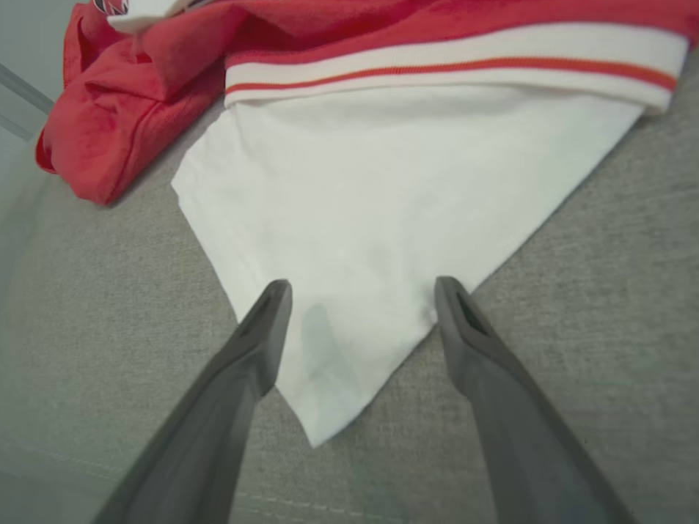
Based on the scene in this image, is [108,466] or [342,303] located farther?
[108,466]

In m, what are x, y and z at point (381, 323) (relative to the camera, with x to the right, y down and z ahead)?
(0.010, 0.019, 0.110)

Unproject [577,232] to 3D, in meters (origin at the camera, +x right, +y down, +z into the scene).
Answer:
(0.057, -0.007, 0.088)

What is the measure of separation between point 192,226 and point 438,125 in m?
0.121

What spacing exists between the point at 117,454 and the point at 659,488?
19.7 centimetres

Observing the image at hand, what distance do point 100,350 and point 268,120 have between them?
0.151 m

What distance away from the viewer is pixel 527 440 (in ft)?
0.197

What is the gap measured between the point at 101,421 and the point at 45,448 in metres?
0.059

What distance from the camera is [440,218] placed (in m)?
0.111

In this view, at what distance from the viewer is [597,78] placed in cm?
9.4

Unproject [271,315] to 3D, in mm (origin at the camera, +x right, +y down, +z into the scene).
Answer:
(-19, 13, 89)

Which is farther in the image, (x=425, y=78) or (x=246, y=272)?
(x=246, y=272)

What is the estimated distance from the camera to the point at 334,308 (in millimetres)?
119

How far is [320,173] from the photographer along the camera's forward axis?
0.142 m

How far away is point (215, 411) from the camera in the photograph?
65 millimetres

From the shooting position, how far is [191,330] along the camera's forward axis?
15.6cm

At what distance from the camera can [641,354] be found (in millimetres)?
75

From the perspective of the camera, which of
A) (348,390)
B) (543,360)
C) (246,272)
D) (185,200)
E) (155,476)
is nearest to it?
(155,476)

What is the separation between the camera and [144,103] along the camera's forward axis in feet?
0.671

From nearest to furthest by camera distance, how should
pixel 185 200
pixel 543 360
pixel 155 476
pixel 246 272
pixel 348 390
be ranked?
pixel 155 476 → pixel 543 360 → pixel 348 390 → pixel 246 272 → pixel 185 200

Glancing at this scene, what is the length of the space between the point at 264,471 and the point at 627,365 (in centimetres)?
11.6

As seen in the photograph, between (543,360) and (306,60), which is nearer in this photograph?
(543,360)

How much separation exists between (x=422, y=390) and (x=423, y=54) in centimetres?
11.0
